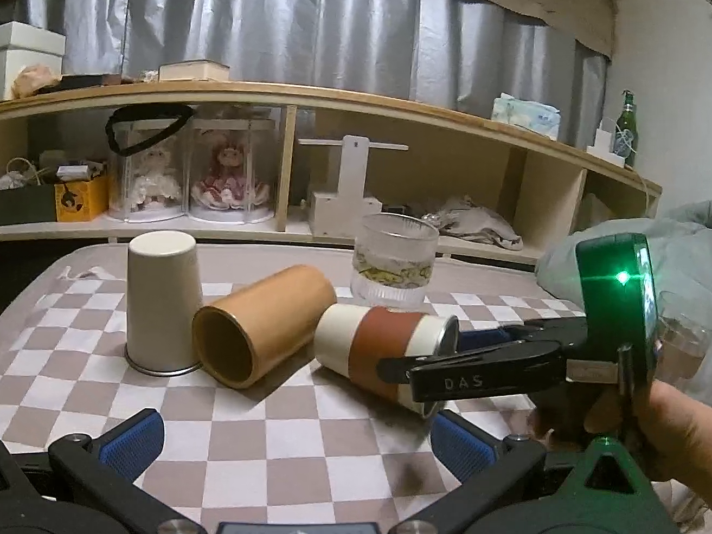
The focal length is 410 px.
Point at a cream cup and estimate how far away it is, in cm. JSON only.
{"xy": [163, 302], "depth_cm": 31.3}
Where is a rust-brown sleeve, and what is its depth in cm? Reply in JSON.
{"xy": [374, 351], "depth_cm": 30.4}
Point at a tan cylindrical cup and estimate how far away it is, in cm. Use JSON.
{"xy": [261, 329], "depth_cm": 30.6}
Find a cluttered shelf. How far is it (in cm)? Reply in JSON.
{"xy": [299, 102], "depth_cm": 66.5}
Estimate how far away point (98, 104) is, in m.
0.630
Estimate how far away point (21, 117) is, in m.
0.780
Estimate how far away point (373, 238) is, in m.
0.336
